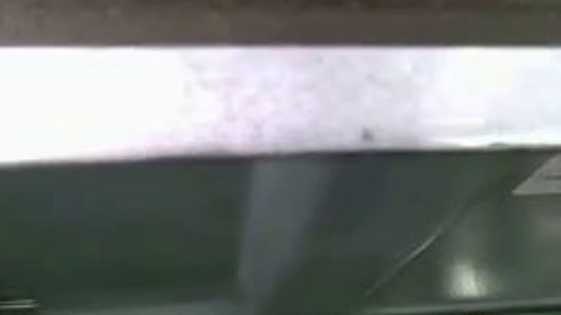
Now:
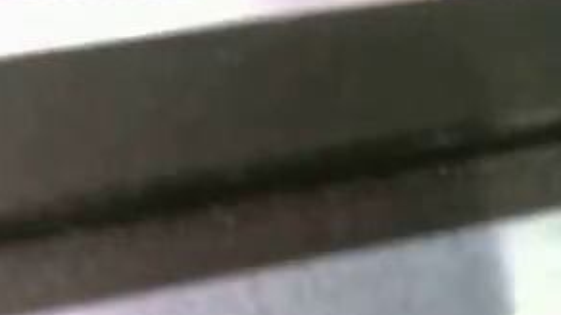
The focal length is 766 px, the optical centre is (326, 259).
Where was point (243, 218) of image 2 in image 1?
[366, 3]
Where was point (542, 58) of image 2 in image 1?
out of view
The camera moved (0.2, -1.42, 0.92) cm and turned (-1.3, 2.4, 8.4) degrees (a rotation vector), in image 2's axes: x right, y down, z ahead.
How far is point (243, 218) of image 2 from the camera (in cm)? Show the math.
In image 1: (366, 3)
Lens distortion: small
With the camera's turn undone = (366, 3) rotated by (1.3, -2.4, -8.4) degrees = (295, -17)
Parallax in y = -17 - 218 = -235 px
Pixels from centre = -17 - 259 = -276 px
Depth = (focal length · move down - pixels from centre · move ahead) / parallax = (766 · (-1.42) - (-276) · 0.92) / (-235) = (-1087.72 - (-253.92)) / (-235) = -833.8 / (-235) = 3.5 cm
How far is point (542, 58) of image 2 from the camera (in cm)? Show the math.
In image 1: out of view, so can't triangulate
Estimated depth ≈ 3.8 cm
